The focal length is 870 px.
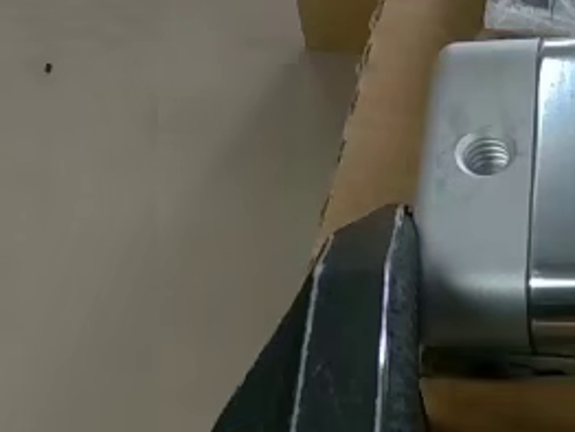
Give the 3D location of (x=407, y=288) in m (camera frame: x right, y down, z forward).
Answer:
(0.012, 0.007, 0.085)

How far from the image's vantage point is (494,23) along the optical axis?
0.123m

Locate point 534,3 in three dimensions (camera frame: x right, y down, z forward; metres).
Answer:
(0.036, -0.031, 0.123)

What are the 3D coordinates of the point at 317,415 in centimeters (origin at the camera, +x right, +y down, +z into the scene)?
(0.2, 1.5, 6.6)

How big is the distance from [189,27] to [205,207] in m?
0.047

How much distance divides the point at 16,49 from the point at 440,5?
0.315ft

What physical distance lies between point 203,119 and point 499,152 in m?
0.085

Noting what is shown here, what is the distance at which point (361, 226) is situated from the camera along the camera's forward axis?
94 millimetres

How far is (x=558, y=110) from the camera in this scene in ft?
0.324

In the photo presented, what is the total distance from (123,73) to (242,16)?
2.7 centimetres

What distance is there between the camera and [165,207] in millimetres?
162

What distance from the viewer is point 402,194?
12.1cm

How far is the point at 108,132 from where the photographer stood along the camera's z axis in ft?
0.573

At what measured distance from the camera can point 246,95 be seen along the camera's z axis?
0.174m

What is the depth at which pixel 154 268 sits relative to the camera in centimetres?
15.5

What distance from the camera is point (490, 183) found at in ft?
0.318

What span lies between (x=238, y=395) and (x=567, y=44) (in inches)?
2.41

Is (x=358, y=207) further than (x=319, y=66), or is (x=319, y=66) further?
(x=319, y=66)
